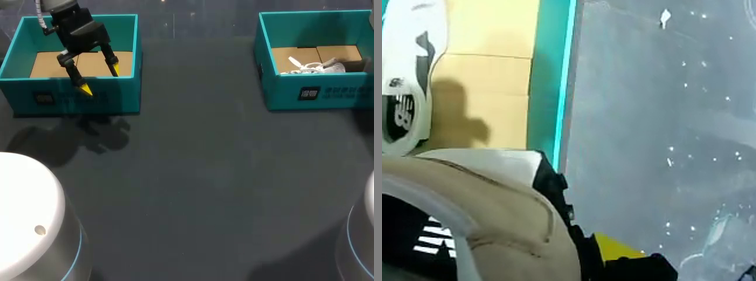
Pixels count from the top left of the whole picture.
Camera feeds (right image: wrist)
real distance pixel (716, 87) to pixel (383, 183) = 81.0 centimetres
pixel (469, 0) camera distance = 35.8 centimetres
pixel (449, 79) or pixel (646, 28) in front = Pixel (449, 79)
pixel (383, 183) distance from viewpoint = 7.0 centimetres
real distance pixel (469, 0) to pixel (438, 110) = 20.1 centimetres
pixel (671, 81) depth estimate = 58.0 centimetres
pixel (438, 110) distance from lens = 38.6 centimetres
